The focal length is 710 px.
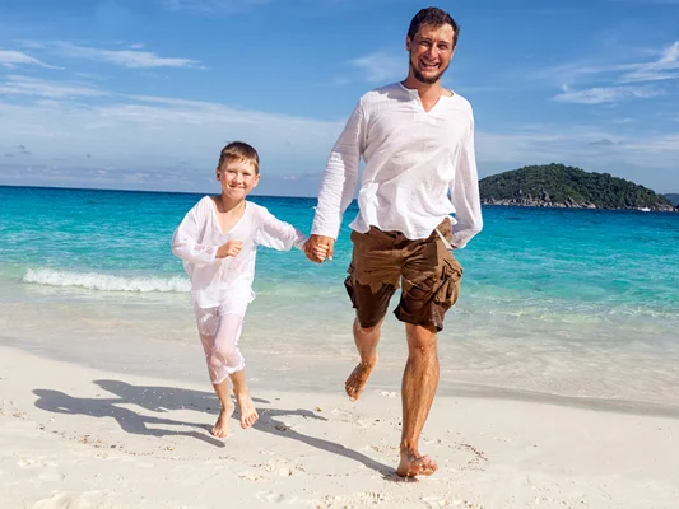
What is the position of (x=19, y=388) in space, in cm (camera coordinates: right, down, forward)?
(-241, 101, 542)

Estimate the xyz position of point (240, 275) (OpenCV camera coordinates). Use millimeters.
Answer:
(-615, 130, 4419)

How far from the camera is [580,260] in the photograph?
1997 centimetres

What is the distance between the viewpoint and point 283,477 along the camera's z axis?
358 centimetres

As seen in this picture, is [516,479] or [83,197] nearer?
[516,479]

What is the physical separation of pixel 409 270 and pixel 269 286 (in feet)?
26.8

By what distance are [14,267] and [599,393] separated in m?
11.4

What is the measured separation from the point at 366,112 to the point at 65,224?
26047 mm

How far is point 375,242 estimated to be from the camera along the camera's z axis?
4.02 metres

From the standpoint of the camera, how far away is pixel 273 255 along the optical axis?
17.4 metres

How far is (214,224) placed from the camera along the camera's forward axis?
4434 mm

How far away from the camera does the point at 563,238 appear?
30.3m

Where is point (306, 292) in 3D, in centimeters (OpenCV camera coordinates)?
(-53, 61, 1151)

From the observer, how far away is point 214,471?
3.53 metres

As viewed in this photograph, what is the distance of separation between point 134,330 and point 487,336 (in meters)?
4.08

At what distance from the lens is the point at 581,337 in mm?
8525

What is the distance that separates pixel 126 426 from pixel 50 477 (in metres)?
1.36

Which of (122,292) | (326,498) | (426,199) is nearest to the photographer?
(326,498)

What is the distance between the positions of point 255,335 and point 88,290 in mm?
4472

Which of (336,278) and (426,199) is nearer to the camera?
(426,199)

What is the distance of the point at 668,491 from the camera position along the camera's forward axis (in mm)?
3831

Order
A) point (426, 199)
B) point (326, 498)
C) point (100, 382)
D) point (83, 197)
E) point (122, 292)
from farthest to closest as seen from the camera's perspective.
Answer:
1. point (83, 197)
2. point (122, 292)
3. point (100, 382)
4. point (426, 199)
5. point (326, 498)

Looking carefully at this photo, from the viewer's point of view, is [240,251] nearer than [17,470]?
No
